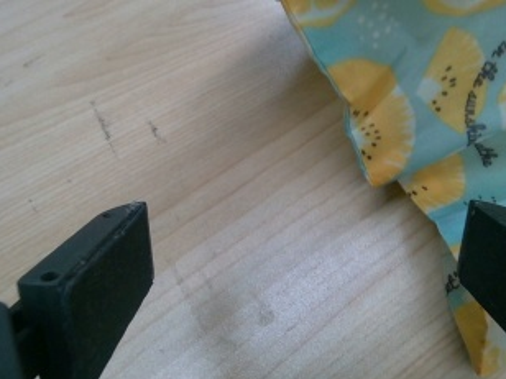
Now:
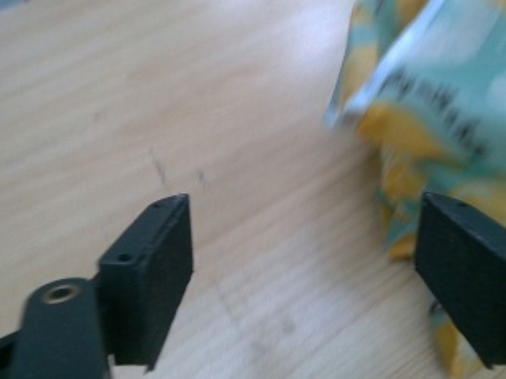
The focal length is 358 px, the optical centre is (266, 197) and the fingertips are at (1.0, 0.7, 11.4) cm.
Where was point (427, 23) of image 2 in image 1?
out of view
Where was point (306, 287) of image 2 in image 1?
[287, 264]
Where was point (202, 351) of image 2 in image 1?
[155, 351]
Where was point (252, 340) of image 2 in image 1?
[218, 334]
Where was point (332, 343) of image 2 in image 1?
[322, 335]
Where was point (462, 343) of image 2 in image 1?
[495, 331]
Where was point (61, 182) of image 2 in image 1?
out of view
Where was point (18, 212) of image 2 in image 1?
out of view
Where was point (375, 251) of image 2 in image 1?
[376, 213]
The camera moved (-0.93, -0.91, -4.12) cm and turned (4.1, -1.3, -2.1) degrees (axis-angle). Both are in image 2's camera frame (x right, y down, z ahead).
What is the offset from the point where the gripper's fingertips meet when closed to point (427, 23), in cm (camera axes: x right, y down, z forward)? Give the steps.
Same point in image 1: out of view, so can't triangulate
Depth by eye ≈ 12.2 cm
Right of the camera = (x - centre x) · depth / focal length = (427 - 266) · 12.2 / 358 = 5.5 cm
Down from the camera = (y - centre y) · depth / focal length = (23 - 197) · 12.2 / 358 = -5.9 cm
From the fingertips = (right, down, depth) - fingertips = (5.5, -5.9, 12.2) - (1.0, 0.7, 11.4) = (4.5, -6.6, 0.8) cm
Between the fingers? no
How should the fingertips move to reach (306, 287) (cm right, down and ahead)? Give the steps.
Same point in image 1: (287, 264)
Lens distortion: small
Corrected for the turn = (287, 264) rotated by (-4.1, 1.3, 2.1) degrees = (293, 292)
Parallax in x = 293 - 306 = -13 px
Pixels from centre = 293 - 266 = 27 px
Depth = (focal length · move right - pixels from centre · move ahead) / parallax = (358 · (-0.93) - 27 · (-4.12)) / (-13) = (-332.94 - (-111.24)) / (-13) = -221.7 / (-13) = 17.1 cm
Right of the camera = (x - centre x) · depth / focal length = (306 - 266) · 17.1 / 358 = 1.9 cm
Down from the camera = (y - centre y) · depth / focal length = (287 - 197) · 17.1 / 358 = 4.3 cm
From the fingertips = (right, down, depth) - fingertips = (1.9, 4.3, 17.1) - (1.0, 0.7, 11.4) = (0.9, 3.6, 5.7) cm
Between the fingers? no
